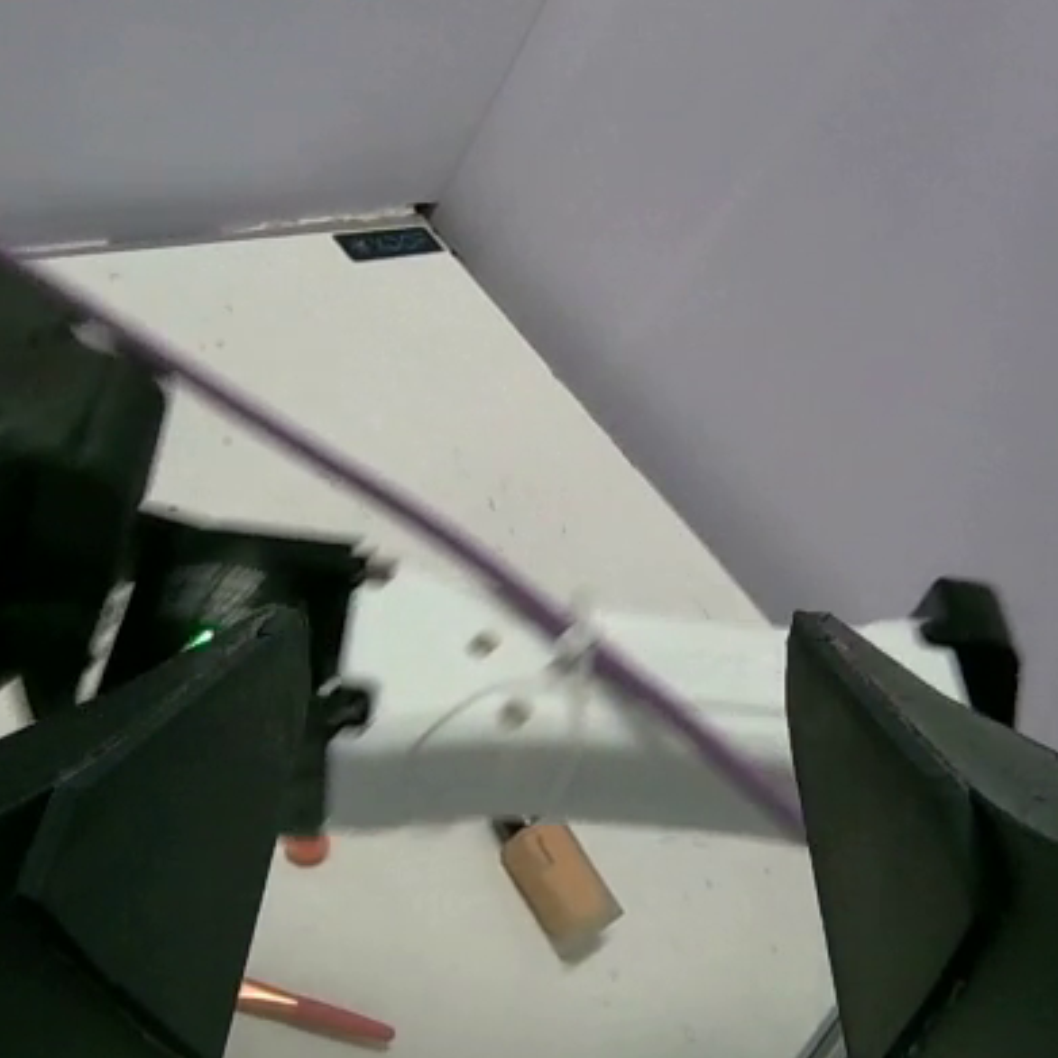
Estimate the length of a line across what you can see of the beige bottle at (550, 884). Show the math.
Actual size ≈ 4.2 cm
Endpoints: (525, 901), (588, 859)
Apparent size = √((588 - 525)² + (901 - 859)²) = 76 px
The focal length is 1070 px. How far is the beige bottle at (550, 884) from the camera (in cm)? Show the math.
Distance = focal length × actual size / apparent size = 1070 × 4.2 / 76 = 59.1 cm
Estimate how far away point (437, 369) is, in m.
0.86
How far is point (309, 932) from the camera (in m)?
0.53
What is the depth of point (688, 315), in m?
0.91
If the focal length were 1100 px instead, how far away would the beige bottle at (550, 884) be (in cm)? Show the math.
Distance = focal length × actual size / apparent size = 1100 × 4.2 / 76 = 60.8 cm
